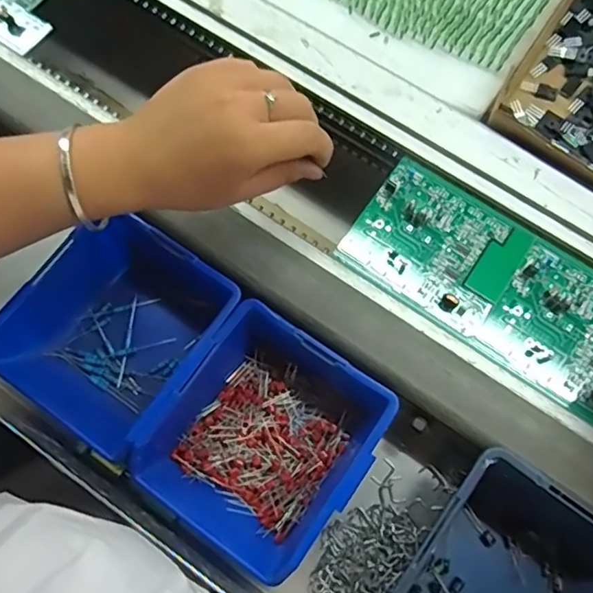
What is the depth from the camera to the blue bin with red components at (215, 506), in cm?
34.9
